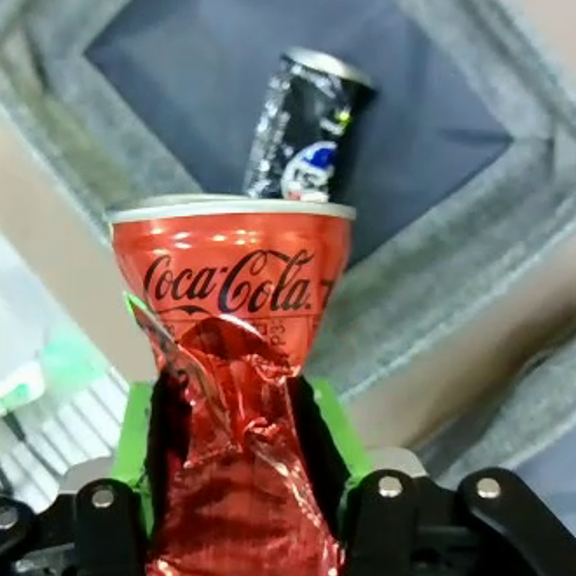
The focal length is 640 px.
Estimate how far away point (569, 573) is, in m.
0.08
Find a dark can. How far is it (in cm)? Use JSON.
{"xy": [316, 96], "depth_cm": 30.0}
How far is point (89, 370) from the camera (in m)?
0.60
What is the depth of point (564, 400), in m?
0.27
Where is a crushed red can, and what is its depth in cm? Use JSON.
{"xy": [234, 274], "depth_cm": 13.3}
